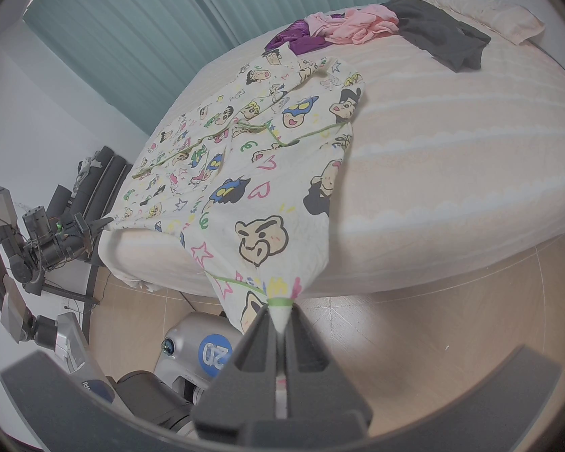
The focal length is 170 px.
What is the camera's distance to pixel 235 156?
203 mm

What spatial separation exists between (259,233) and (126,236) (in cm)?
38.0

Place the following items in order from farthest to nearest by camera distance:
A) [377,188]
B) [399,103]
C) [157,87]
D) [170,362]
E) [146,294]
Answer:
[157,87] > [146,294] > [170,362] > [399,103] > [377,188]

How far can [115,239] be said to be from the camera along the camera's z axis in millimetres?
335

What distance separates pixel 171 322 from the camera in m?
0.70

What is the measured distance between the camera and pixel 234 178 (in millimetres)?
178

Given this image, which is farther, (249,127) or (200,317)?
(200,317)

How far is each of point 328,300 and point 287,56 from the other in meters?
0.67

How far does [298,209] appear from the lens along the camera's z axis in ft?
0.40

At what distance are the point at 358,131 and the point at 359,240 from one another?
125 mm

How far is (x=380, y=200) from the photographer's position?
0.14 m

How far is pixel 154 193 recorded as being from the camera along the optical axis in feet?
1.01

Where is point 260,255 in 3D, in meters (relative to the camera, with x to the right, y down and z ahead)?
(-0.014, 0.018, 0.107)

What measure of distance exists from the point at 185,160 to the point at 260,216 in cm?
27.9

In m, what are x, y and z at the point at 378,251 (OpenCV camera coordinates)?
(0.088, 0.024, 0.150)

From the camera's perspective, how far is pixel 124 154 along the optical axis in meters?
1.45

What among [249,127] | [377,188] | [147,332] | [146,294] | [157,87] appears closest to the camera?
[377,188]

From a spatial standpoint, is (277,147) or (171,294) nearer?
(277,147)

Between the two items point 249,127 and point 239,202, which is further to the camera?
point 249,127

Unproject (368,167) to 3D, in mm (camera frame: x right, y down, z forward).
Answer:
(85, -57, 157)

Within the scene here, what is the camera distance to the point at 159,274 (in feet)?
0.94

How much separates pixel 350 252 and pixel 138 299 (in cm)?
128.5

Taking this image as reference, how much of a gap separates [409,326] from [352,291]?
37.8cm
